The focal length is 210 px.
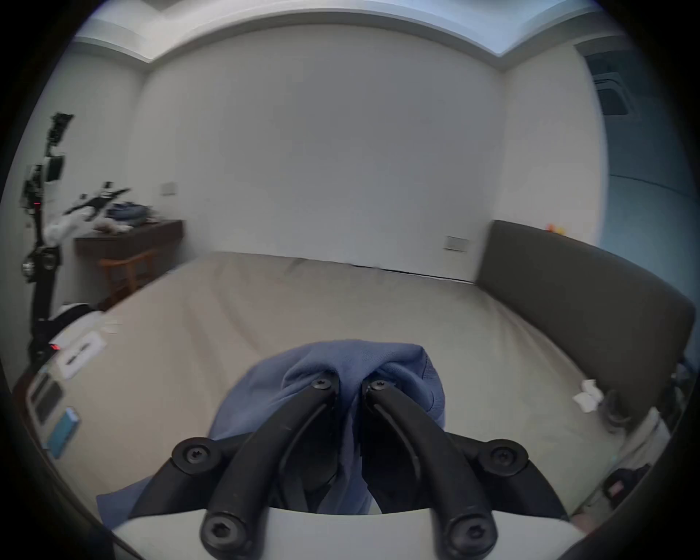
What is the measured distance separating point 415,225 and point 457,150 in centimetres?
62.8

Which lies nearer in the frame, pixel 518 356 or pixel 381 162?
pixel 518 356

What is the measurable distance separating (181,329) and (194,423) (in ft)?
1.201

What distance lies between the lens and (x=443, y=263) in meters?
1.403

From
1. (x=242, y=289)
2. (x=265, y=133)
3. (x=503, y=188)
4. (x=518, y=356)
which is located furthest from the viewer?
(x=503, y=188)

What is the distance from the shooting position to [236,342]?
1.755 ft

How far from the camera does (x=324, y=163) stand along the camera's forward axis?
1133mm

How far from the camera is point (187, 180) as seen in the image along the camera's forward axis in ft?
3.536

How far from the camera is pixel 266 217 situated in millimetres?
1234

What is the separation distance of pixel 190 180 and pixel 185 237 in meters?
0.427

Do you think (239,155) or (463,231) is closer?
(239,155)

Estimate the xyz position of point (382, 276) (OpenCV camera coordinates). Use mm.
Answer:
(198, -28, 1264)

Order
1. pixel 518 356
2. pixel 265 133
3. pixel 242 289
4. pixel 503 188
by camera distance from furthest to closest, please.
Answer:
pixel 503 188 > pixel 265 133 > pixel 242 289 > pixel 518 356

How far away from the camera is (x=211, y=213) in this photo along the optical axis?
1.188 m

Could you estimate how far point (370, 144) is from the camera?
1.101 meters

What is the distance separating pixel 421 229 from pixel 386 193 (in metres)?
0.334

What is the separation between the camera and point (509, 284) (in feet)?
3.437

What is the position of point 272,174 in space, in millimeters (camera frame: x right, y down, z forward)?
(-491, -670, 1136)

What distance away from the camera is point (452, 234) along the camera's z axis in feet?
4.351

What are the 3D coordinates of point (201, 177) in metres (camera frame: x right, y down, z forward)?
(-1.042, -0.725, 1.086)

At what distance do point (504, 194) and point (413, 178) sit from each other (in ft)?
2.338

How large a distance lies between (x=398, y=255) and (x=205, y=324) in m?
1.174
